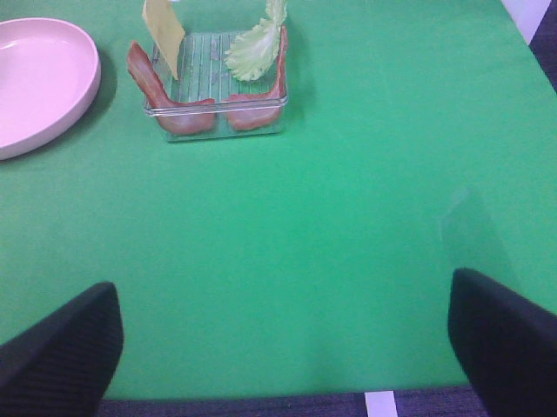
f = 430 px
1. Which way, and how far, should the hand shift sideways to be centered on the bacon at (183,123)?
0.085 meters to the left
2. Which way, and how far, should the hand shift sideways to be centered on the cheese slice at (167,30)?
0.114 meters to the left
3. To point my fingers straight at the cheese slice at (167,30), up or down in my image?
up
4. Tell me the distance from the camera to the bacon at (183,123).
about 0.418 meters
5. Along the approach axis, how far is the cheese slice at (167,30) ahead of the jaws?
about 0.417 meters
